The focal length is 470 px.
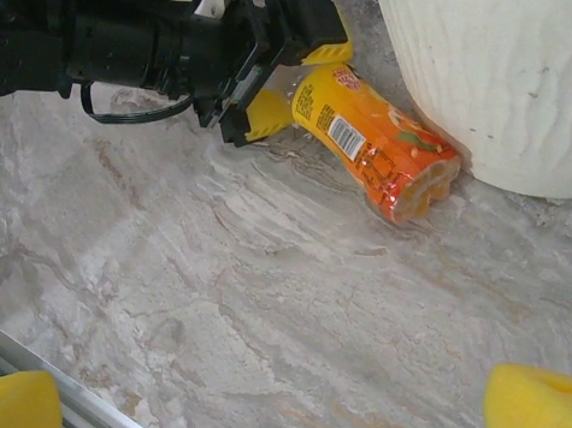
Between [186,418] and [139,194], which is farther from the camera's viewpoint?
[139,194]

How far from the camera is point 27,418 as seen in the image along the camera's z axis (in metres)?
0.081

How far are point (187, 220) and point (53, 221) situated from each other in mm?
165

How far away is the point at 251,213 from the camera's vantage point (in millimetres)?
408

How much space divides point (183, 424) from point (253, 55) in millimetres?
279

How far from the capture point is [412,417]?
311 millimetres

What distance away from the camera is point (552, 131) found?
247mm

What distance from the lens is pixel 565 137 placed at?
24.9cm

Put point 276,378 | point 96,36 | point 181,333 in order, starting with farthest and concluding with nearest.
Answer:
point 181,333 → point 276,378 → point 96,36

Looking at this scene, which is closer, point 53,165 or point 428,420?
point 428,420

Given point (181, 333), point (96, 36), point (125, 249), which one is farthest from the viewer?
point (125, 249)

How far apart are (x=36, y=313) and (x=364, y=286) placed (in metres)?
0.320

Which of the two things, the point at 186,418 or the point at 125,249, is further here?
the point at 125,249

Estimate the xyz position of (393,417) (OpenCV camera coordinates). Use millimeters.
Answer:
(71, 136, 315)

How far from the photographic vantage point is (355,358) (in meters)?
0.336

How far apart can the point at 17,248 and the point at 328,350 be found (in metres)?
0.356

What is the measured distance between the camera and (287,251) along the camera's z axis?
0.384m

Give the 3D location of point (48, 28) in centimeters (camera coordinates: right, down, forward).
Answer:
(-12.7, -9.9, 24.4)

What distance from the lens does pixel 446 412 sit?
30.6 centimetres

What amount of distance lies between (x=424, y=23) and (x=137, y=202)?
12.77 inches

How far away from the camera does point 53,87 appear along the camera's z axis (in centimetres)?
26.5

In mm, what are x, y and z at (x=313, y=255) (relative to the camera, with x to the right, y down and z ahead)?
(22, 33, 375)

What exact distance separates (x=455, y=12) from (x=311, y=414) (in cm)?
26.9
